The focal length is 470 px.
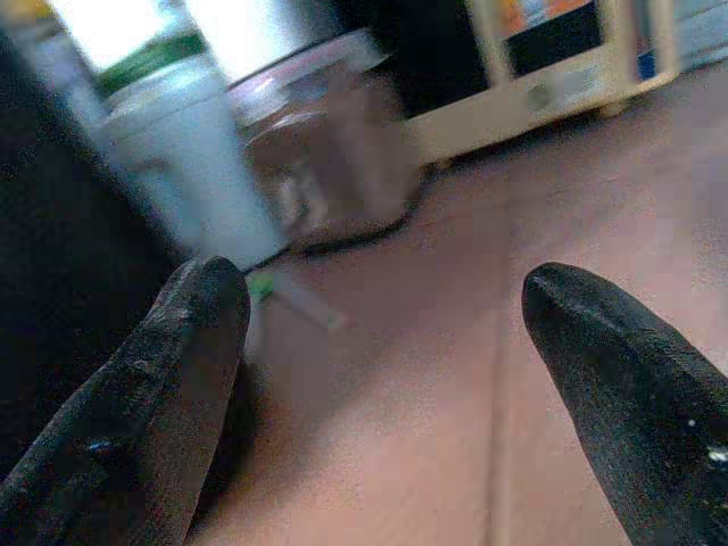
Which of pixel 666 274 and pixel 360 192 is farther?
pixel 360 192

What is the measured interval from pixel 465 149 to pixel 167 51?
0.262 meters

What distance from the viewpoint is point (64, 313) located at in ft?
0.524

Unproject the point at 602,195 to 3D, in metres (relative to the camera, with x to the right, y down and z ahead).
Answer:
(0.149, -0.049, 0.288)

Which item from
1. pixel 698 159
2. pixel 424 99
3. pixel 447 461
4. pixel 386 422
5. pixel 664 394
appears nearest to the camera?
pixel 664 394

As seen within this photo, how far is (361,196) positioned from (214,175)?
0.133 meters

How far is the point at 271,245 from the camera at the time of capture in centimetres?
42.0

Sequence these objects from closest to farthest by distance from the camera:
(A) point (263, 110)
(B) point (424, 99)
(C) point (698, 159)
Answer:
1. (C) point (698, 159)
2. (A) point (263, 110)
3. (B) point (424, 99)

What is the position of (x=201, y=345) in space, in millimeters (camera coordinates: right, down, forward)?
(-27, 12, 76)

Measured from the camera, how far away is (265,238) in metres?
0.416

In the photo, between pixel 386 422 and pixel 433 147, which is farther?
pixel 433 147

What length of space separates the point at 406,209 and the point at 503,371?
0.666 feet

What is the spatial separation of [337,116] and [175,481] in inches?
11.56

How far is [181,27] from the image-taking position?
36.6 cm

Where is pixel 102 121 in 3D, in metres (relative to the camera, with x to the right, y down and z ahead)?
(-0.225, -0.130, 0.389)

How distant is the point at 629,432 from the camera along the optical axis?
0.068 m

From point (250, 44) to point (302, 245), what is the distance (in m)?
0.159

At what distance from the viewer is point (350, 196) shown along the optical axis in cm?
35.1

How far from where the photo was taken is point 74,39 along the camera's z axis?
384 millimetres

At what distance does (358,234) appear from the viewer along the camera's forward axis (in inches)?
14.59

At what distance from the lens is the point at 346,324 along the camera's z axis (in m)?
0.274

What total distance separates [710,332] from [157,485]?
186 millimetres
